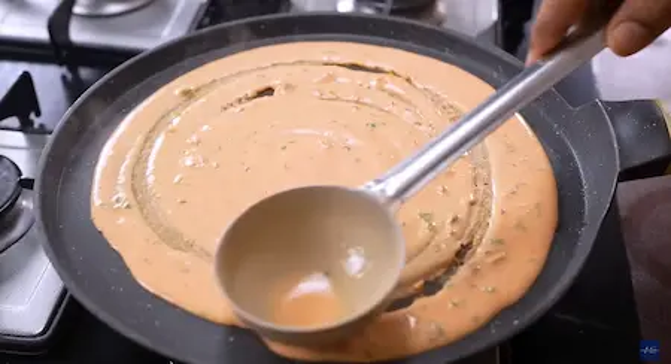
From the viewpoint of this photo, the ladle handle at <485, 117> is 56.4 centimetres away.
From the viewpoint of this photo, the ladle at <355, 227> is 56.2 centimetres away.
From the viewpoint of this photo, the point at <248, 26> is 70.5 centimetres away.
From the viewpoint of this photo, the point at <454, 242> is 58.4 centimetres away.
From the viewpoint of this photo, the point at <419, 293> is 56.2 centimetres away.
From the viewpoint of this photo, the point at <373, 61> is 68.8 centimetres away.
